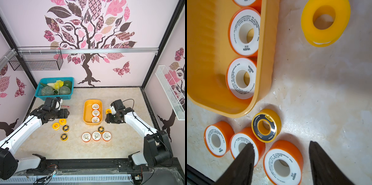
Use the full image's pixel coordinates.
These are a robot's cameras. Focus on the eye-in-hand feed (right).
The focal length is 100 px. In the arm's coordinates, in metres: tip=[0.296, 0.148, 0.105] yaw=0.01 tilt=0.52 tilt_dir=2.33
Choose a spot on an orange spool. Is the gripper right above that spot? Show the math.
Orange spool: pixel (283, 163)
Where the gripper would land: (302, 115)
Error right in the picture: about -0.031 m
Error up in the picture: about -0.086 m
Picture right, in the arm's axes = (cos(yaw), sin(yaw)) = (cos(0.01), sin(0.01)) = (1.000, 0.010)
Picture up, in the arm's axes = (-sin(yaw), cos(yaw)) = (-0.010, 1.000)
Move = error right * picture right + error up * picture up = -0.031 * (1.000, 0.010) + (-0.086) * (-0.010, 1.000) = (-0.030, -0.086) m
New position = tip + move = (0.296, 0.148) + (-0.030, -0.086) = (0.266, 0.062) m
Length of the move = sqrt((-0.030)^2 + (-0.086)^2) = 0.091 m
Lined up (within 0.02 m)? 0.091 >= 0.02, so no
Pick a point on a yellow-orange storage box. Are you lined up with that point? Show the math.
Yellow-orange storage box: pixel (201, 55)
Where the gripper would land: (302, 115)
Error right in the picture: about -0.196 m
Error up in the picture: about 0.101 m
Picture right, in the arm's axes = (cos(yaw), sin(yaw)) = (cos(0.01), sin(0.01)) = (1.000, 0.010)
Picture up, in the arm's axes = (-sin(yaw), cos(yaw)) = (-0.010, 1.000)
Move = error right * picture right + error up * picture up = -0.196 * (1.000, 0.010) + 0.101 * (-0.010, 1.000) = (-0.197, 0.099) m
New position = tip + move = (0.296, 0.148) + (-0.197, 0.099) = (0.099, 0.247) m
Length of the move = sqrt((-0.197)^2 + 0.099^2) = 0.220 m
Lined up (within 0.02 m)? 0.220 >= 0.02, so no
